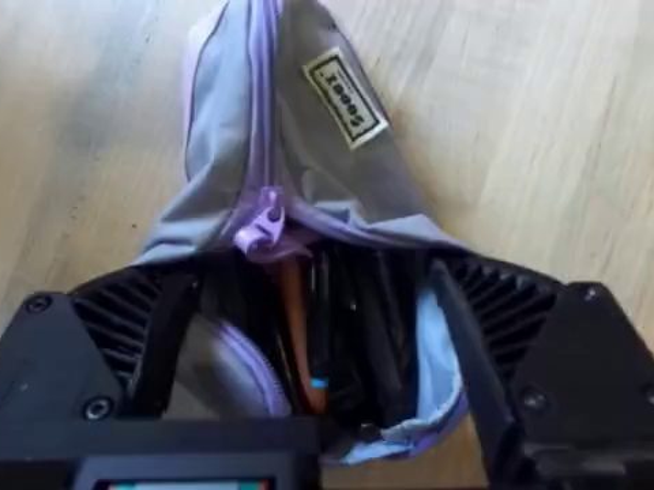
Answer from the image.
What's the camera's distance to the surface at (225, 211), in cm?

18.5 cm

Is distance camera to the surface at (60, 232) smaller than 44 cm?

Yes

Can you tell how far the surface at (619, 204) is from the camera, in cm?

25.3 cm

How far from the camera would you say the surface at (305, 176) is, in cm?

19.1 cm

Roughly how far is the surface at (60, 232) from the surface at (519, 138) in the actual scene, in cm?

23.2 cm

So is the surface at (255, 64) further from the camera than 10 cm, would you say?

Yes

